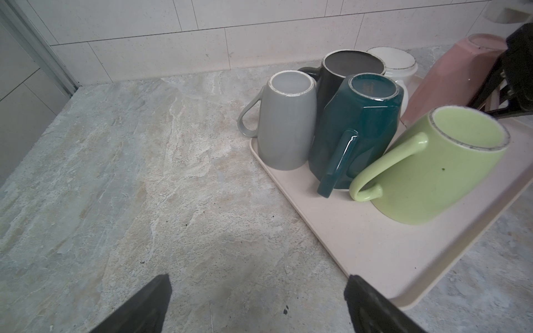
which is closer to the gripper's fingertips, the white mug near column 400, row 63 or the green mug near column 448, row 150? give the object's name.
green mug
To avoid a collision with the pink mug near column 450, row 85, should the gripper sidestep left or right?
left
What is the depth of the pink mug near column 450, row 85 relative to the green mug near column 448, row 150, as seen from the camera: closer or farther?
farther
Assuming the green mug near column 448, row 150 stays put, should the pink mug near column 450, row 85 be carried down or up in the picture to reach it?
down
